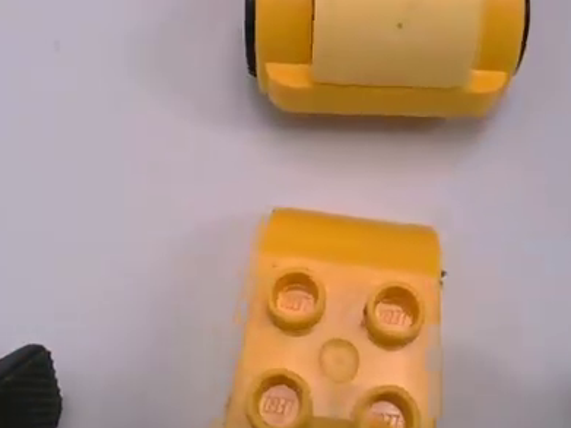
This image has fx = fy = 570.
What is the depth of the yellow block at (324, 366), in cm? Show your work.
Physical span ≈ 3.1 cm
Endpoints: (240, 359), (439, 376)
Span in the image = sqrt((439 - 240)^2 + (376 - 359)^2) = 200 px
Distance from the camera = focal length * physical span / span in the image = 570 * 3.1 / 200 = 8.8 cm
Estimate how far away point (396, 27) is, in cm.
10.9
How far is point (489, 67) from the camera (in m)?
0.119
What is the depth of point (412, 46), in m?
0.111
